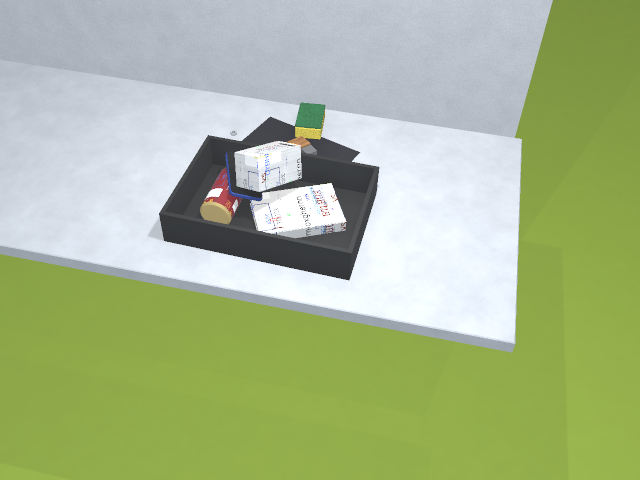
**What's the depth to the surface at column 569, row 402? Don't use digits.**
Seven feet

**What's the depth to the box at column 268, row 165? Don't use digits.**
Four feet

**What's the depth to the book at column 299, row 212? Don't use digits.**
Five feet

